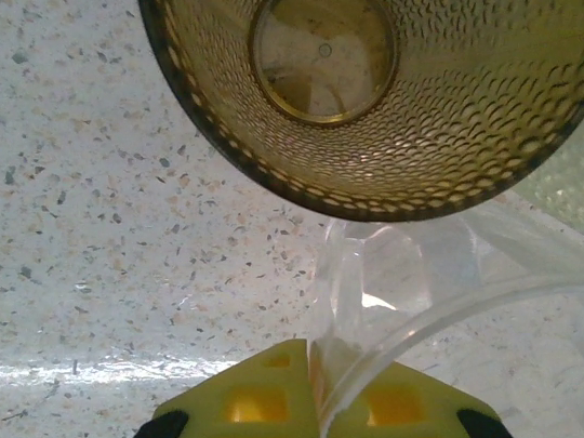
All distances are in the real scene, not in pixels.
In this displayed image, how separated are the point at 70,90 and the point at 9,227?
1.93 inches

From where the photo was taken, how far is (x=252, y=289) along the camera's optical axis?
0.497ft

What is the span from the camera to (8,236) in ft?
0.463

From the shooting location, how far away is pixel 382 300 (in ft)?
0.485

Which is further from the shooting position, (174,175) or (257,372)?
(174,175)

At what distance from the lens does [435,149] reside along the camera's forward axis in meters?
0.087

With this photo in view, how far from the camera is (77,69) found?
0.428 feet

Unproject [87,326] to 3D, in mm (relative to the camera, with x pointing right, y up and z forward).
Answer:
(-71, -37, 150)

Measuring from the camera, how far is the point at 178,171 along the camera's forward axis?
0.140m

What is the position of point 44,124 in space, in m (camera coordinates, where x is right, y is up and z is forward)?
(-0.076, 0.029, 0.134)

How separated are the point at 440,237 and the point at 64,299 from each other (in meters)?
0.131

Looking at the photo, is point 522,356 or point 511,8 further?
point 522,356

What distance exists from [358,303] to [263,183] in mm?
96

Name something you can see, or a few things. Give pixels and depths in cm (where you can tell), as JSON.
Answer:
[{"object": "brown cup", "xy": [389, 74], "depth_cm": 13.4}, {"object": "clear cup", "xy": [400, 269]}]

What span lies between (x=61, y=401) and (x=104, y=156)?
9.1 cm

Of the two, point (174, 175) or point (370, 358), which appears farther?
point (174, 175)

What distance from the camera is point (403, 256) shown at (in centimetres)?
14.8

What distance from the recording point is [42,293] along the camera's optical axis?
0.481 ft
